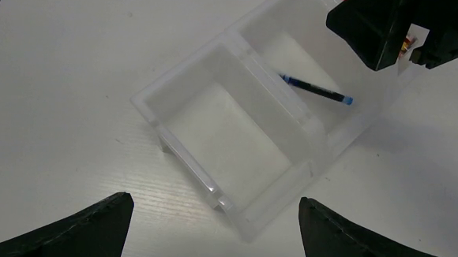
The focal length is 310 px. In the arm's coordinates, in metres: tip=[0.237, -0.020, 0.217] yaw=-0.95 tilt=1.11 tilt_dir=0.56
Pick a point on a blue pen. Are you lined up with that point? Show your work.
Blue pen: at (298, 83)
Spot straight below the gripper: (196, 223)
Offset right in the image ~ 0.123 m
Offset up in the image ~ 0.177 m
Image right, in the arm's axes = (cos(yaw), sin(yaw)) = (cos(-0.95), sin(-0.95)) = (0.582, -0.813)
Image up, in the arm's axes = (-sin(yaw), cos(yaw)) = (0.813, 0.582)
Move = offset right * image right + offset up * image up = 0.123 * (0.582, -0.813) + 0.177 * (0.813, 0.582) = (0.215, 0.003) m
Target = tip + move = (0.237, -0.020) + (0.215, 0.003) = (0.452, -0.017) m
Length of the move = sqrt(0.215**2 + 0.003**2) = 0.215 m
Lined up (within 0.02 m)? 0.215 >= 0.02, so no
